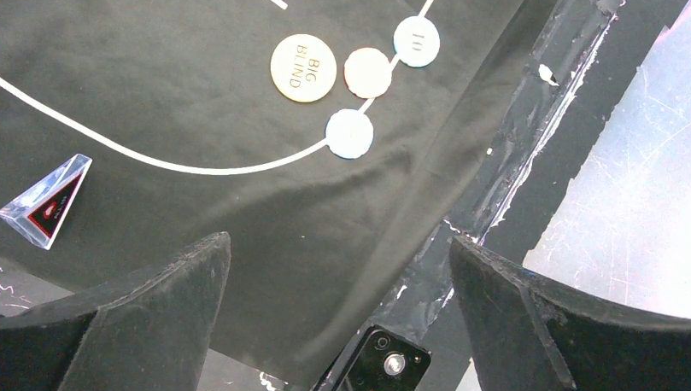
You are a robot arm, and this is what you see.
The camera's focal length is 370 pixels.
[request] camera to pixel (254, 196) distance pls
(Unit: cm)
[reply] That's 29.0cm.
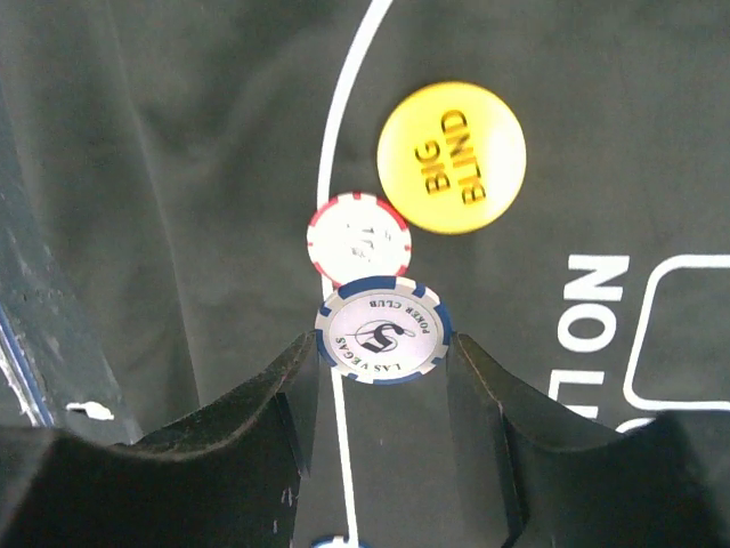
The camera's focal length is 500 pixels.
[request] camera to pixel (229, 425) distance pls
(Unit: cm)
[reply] That's 8.4cm.
